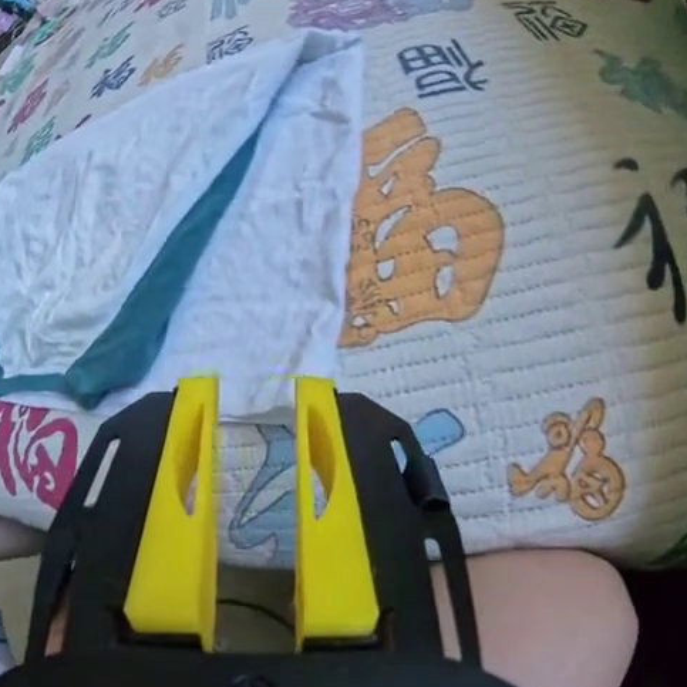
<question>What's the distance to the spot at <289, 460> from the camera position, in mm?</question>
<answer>The camera is 190 millimetres from the spot at <289, 460>.</answer>
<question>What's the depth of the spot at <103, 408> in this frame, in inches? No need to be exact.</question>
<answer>Somewhere near 9 inches.</answer>
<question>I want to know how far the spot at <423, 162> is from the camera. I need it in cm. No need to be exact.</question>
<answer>Maybe 22 centimetres.</answer>
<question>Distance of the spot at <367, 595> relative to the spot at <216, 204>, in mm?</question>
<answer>Roughly 250 millimetres in a straight line.</answer>
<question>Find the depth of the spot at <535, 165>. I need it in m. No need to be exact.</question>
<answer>Estimated at 0.21 metres.</answer>
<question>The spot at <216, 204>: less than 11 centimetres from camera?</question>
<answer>no</answer>
